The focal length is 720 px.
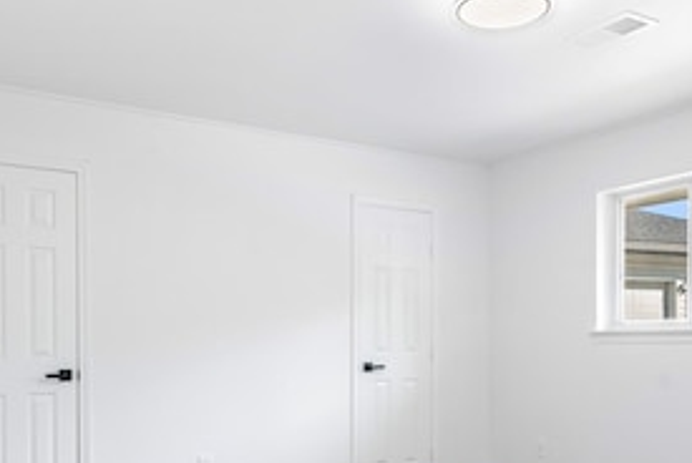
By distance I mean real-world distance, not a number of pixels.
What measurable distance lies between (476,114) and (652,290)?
5.36 ft

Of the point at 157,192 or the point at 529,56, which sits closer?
the point at 529,56

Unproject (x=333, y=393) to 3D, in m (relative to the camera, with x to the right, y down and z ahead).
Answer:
(-0.08, 1.17, 5.02)

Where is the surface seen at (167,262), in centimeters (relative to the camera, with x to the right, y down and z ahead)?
(-111, 22, 459)

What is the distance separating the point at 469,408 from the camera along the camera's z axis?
18.4 ft

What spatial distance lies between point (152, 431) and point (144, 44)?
2220 millimetres

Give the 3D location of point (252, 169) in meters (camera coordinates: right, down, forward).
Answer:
(-0.61, -0.38, 4.98)

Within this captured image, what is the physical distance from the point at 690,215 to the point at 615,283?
2.24ft

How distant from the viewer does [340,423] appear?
502cm

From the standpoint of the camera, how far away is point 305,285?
5048 mm

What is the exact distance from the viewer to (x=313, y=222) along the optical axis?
5.14 meters

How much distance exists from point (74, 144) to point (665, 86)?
11.1 feet

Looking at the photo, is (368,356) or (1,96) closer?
(1,96)

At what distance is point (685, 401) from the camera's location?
416 cm

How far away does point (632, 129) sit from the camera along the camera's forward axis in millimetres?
4747

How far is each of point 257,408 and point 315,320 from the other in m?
0.75

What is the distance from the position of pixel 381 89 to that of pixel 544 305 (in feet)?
6.90

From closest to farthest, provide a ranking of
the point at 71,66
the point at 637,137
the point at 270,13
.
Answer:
the point at 270,13 < the point at 71,66 < the point at 637,137

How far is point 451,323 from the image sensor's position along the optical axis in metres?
5.64

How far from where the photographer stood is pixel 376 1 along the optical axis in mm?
3181

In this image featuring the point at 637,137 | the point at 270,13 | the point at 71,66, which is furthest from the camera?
the point at 637,137

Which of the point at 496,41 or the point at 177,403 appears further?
the point at 177,403

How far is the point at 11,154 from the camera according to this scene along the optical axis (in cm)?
424
